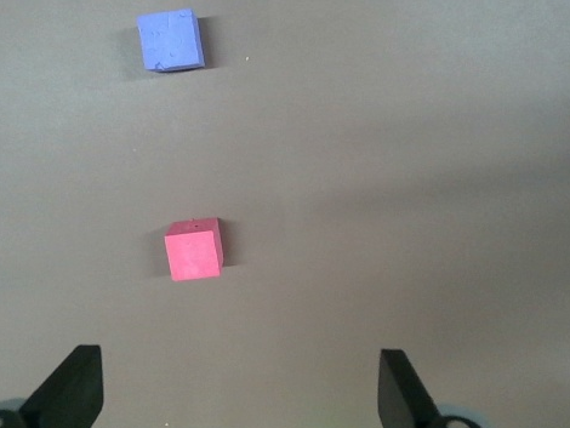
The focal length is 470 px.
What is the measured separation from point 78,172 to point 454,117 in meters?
0.49

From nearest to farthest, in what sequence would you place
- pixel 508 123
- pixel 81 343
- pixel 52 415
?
pixel 52 415
pixel 508 123
pixel 81 343

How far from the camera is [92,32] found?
0.55 m

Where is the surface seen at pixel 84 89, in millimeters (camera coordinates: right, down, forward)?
(-249, -155, 569)

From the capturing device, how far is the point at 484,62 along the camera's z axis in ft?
1.95

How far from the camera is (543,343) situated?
0.70 m

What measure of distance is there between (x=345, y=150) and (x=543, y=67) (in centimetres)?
27.4

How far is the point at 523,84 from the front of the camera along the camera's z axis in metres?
0.60

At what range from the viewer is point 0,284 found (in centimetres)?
62.6

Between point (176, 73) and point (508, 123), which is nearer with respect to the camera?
point (176, 73)

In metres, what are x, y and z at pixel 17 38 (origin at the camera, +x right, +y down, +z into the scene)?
(-0.325, -0.213, 0.549)

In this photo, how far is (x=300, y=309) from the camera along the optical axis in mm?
663

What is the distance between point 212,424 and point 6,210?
0.42 metres

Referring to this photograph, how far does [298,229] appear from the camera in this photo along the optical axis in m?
0.63

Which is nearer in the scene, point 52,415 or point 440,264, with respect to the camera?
point 52,415

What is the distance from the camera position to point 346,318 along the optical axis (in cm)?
67.0

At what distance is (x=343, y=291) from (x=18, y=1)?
0.55m

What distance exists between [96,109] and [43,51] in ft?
0.30

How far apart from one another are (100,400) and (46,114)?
517 millimetres

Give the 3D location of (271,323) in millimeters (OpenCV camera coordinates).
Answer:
(-20, 153, 665)

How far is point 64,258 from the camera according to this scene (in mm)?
623

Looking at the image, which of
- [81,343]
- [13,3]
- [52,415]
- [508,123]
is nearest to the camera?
[52,415]

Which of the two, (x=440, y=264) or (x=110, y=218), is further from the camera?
(x=440, y=264)
